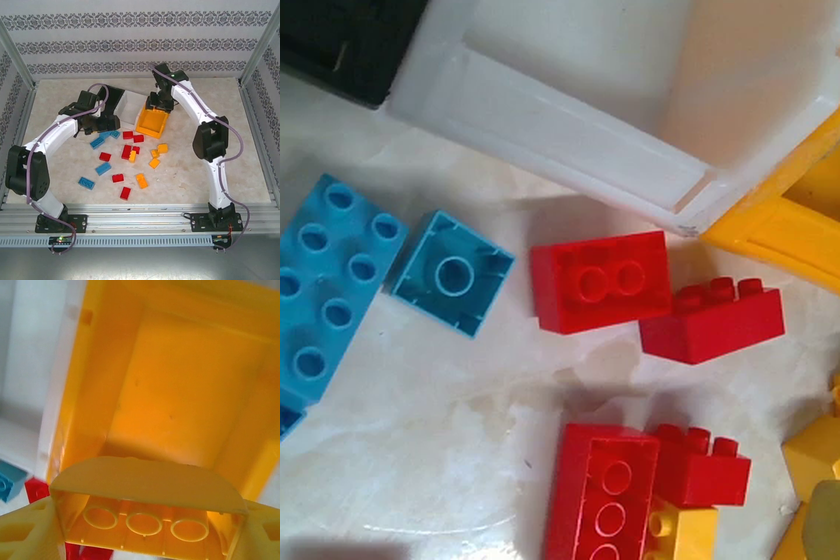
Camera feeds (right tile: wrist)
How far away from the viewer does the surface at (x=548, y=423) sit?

About 0.231 meters from the camera.

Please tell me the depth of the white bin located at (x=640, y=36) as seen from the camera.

Estimated at 0.244 meters.

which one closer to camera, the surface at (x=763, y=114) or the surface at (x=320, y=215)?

The surface at (x=320, y=215).

